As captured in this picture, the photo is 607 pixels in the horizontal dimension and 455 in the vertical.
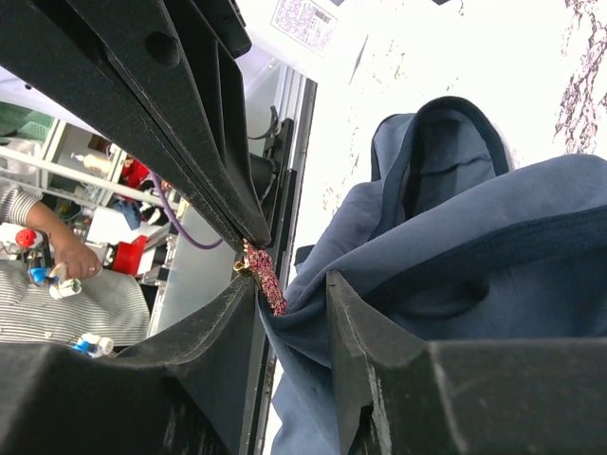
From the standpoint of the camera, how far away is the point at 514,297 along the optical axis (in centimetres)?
15.5

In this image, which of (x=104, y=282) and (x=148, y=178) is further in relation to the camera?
(x=148, y=178)

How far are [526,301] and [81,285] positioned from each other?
1.077 metres

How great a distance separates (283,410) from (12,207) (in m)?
0.942

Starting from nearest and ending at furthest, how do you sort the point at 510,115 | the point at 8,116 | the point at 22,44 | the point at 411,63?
the point at 22,44
the point at 510,115
the point at 411,63
the point at 8,116

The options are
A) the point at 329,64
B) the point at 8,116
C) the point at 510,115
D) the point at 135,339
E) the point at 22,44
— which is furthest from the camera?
the point at 8,116

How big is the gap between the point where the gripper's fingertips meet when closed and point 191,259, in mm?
671

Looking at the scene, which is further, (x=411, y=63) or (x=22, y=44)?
(x=411, y=63)

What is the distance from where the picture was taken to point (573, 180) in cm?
15.5

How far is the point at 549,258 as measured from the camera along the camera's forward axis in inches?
6.22

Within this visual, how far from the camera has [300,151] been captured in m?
0.506

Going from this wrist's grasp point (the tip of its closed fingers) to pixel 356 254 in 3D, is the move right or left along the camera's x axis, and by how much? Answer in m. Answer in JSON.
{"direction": "right", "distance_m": 0.026}

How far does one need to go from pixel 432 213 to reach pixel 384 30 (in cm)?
34.2

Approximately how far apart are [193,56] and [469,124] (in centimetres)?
20.7

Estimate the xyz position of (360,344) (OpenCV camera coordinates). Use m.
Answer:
(0.011, 0.023, 0.076)

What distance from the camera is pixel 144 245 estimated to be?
1116mm

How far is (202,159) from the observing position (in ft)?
0.399

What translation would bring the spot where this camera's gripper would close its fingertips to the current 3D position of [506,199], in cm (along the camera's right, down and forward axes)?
(8.8, -3.2, 0.3)

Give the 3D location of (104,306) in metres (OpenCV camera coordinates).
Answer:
(-0.536, 0.205, 0.983)

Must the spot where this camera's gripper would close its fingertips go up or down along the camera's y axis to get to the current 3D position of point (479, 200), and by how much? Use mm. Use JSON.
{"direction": "up", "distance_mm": 32}

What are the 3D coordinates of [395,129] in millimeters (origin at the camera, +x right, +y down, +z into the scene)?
(76, -86, 318)

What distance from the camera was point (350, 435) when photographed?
70mm

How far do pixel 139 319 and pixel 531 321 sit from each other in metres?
1.037

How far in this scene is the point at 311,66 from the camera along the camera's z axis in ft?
1.428

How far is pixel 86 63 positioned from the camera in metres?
0.096

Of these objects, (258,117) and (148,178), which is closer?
(258,117)

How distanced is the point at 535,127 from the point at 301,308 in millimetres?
202
